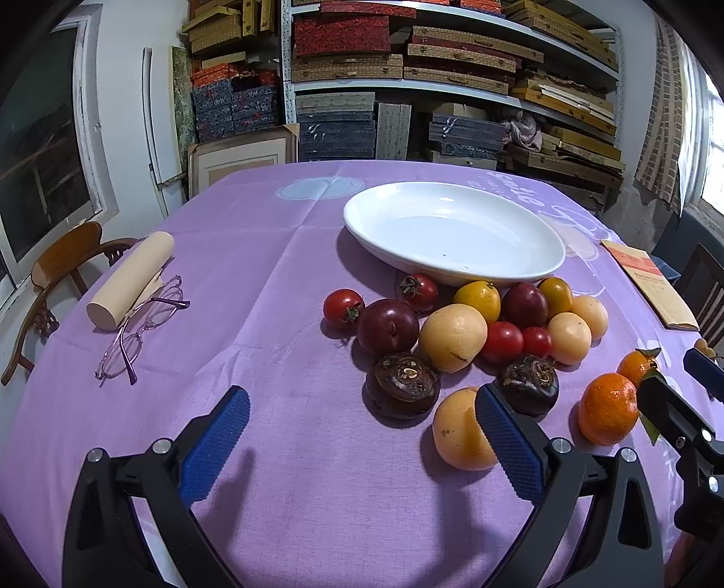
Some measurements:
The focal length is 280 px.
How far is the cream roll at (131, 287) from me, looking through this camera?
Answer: The cream roll at (131, 287) sits about 220 millimeters away.
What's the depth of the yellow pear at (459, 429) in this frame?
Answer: Close to 114 millimeters.
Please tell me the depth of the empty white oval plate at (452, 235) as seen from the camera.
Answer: About 311 millimeters from the camera.
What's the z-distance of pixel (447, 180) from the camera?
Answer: Estimated at 533 millimeters.
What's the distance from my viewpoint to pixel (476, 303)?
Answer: Its depth is about 185 millimeters.
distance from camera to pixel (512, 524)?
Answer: Close to 98 millimeters.
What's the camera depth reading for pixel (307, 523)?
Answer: Around 107 millimeters.
